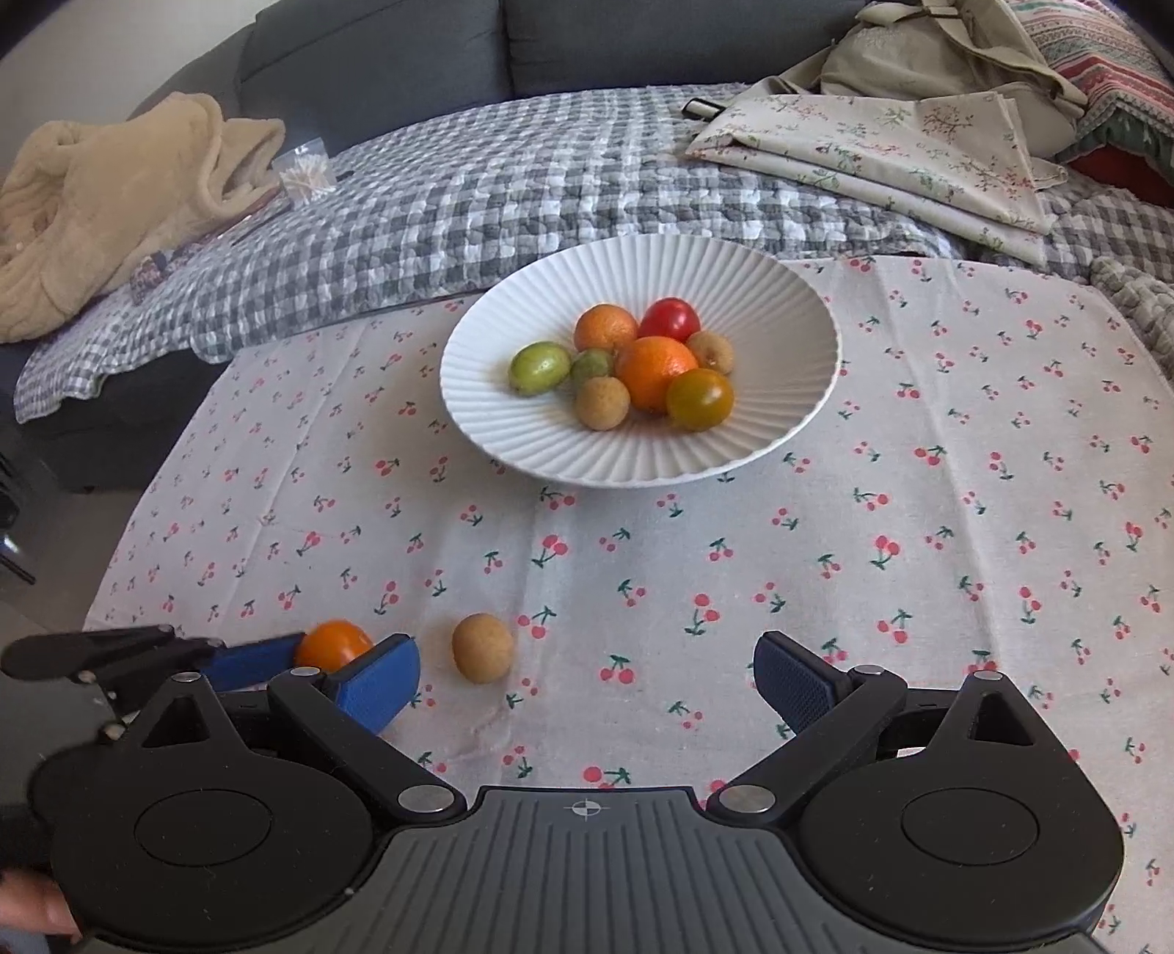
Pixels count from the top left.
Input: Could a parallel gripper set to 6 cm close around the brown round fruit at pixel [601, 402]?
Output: yes
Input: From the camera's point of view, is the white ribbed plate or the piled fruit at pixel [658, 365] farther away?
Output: the white ribbed plate
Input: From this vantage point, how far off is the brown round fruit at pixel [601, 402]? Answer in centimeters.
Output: roughly 25.8 cm
